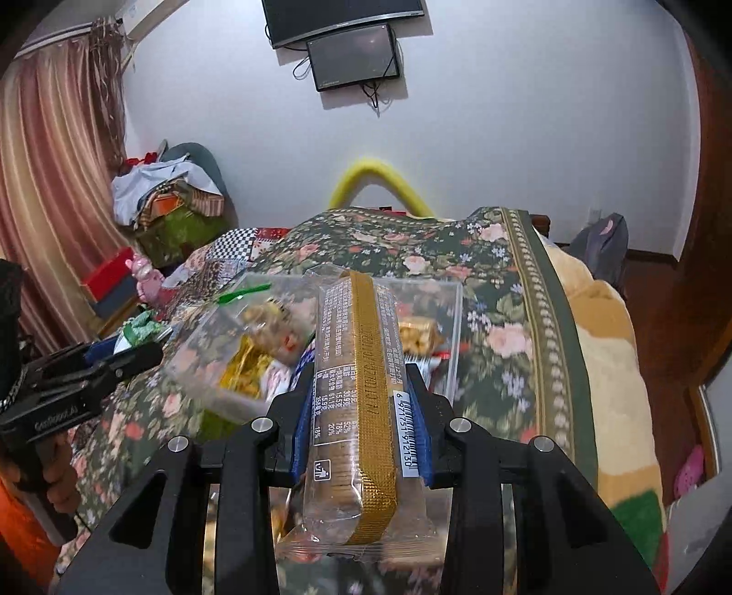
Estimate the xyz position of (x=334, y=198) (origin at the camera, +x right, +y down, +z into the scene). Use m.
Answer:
(-0.126, -0.558, 1.439)

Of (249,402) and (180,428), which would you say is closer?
(249,402)

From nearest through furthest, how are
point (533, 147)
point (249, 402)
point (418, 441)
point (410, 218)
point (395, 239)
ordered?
1. point (418, 441)
2. point (249, 402)
3. point (395, 239)
4. point (410, 218)
5. point (533, 147)

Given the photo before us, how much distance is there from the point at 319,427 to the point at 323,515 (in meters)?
0.030

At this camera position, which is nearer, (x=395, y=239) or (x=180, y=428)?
(x=180, y=428)

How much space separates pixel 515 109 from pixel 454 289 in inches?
49.72

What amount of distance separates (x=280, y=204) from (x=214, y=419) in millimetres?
1519

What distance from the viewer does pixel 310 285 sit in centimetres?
30.2

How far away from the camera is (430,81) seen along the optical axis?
94.6 cm

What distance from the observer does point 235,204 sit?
1588 mm

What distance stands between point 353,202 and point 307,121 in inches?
19.90

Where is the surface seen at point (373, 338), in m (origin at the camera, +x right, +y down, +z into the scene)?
(0.006, 0.014, 0.112)

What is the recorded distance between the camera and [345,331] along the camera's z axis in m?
0.112

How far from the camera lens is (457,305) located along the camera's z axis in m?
0.231

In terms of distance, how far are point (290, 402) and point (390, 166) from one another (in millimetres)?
1393

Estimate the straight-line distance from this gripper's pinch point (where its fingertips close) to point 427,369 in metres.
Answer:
0.126

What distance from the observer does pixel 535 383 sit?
0.225 metres

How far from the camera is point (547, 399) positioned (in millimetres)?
207

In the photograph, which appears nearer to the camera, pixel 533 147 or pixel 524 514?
pixel 524 514

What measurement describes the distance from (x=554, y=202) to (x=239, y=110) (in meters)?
1.752

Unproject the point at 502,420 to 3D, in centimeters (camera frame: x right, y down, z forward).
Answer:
(12.5, 10.1, 20.7)

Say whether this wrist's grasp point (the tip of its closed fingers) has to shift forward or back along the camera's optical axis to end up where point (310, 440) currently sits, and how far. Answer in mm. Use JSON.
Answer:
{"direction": "back", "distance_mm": 46}

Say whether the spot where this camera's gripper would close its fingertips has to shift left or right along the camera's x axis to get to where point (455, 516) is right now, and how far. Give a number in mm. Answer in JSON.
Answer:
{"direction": "right", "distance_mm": 21}

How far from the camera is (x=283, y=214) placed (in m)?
1.582

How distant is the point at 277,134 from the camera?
1.266m

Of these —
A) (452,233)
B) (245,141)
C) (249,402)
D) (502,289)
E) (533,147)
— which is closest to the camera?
(249,402)

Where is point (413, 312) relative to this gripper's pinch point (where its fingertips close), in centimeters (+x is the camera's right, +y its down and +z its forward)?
(5.4, -2.8, 15.0)
